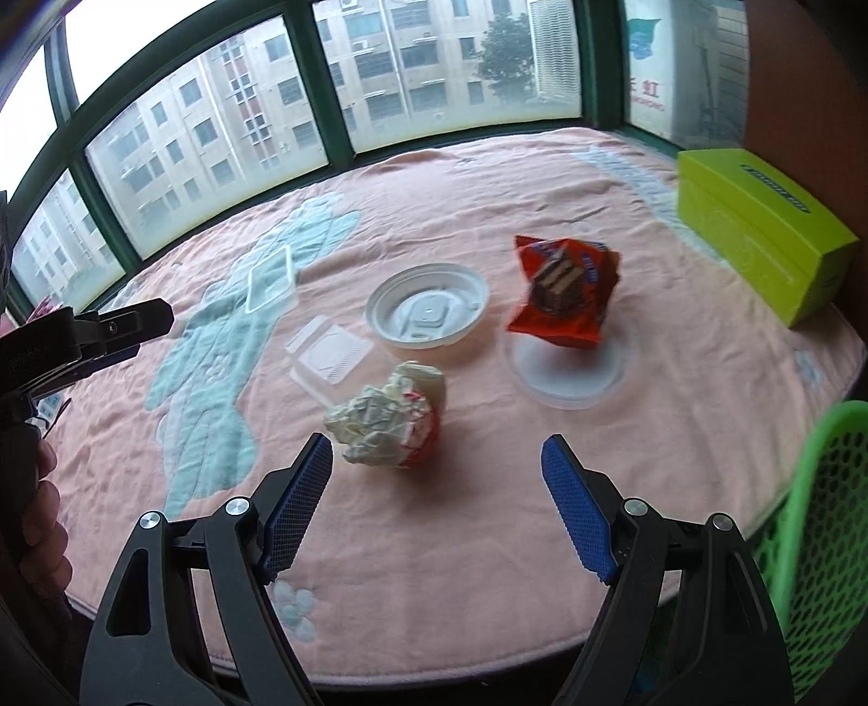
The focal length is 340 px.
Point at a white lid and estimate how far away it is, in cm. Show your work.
Location: (429, 304)
Edge pixels: (366, 317), (488, 294)
Size in pixels = √((488 − 366)² + (317 − 294)²) = 124 px
Actual size ≈ 9.7 cm
Distance from the camera = focal length × actual size ÷ size in pixels = 340 × 9.7 ÷ 124 = 26.6 cm
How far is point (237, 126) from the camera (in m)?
0.486
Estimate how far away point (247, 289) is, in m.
0.353
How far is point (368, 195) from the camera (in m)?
0.470
